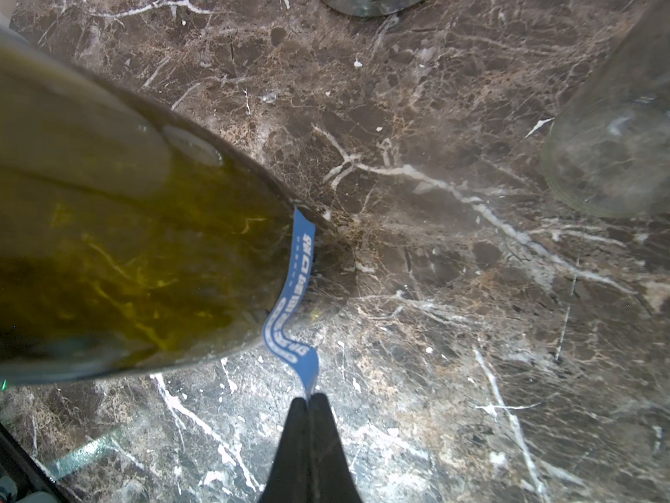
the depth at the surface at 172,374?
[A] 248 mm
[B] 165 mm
A
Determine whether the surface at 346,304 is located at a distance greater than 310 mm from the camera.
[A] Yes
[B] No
B
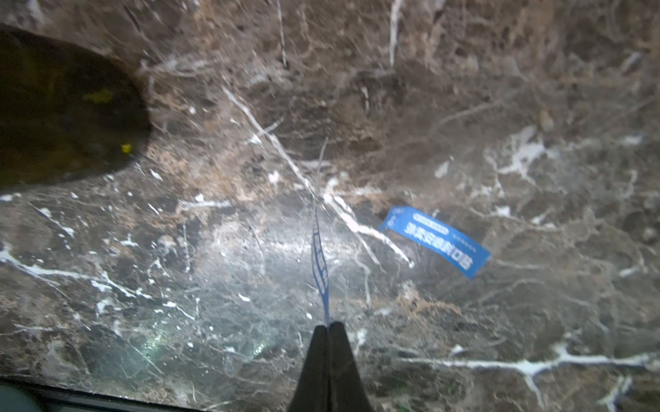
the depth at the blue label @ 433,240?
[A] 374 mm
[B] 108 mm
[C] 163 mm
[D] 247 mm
C
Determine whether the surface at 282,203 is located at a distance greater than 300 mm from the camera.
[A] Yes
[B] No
B
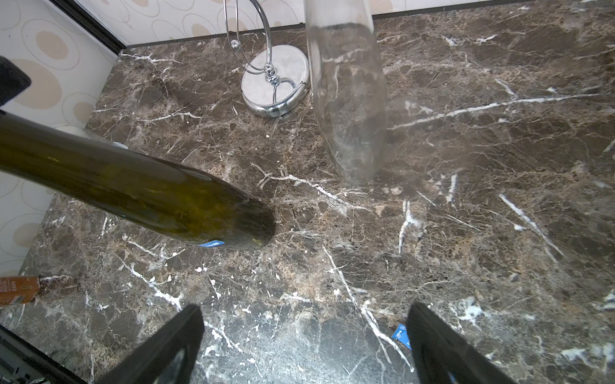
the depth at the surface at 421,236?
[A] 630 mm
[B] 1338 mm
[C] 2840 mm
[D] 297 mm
D
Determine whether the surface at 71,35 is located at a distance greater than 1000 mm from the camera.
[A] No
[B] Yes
A
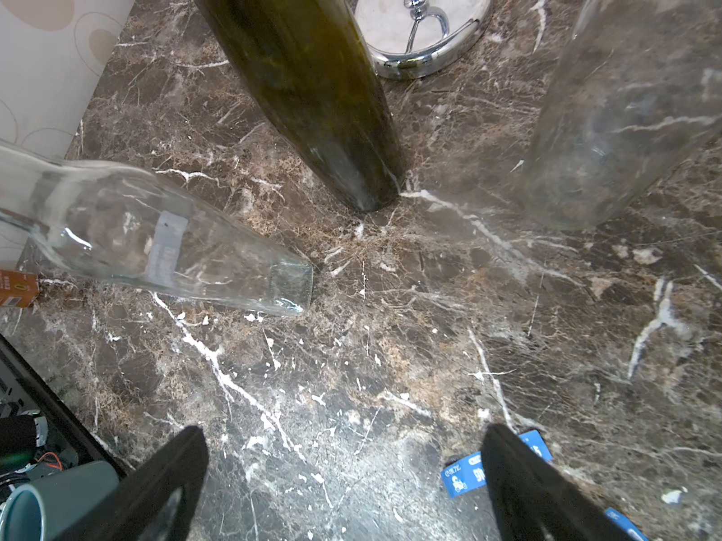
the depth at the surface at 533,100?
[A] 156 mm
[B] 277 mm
B
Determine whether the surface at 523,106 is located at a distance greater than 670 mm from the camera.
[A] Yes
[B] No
B
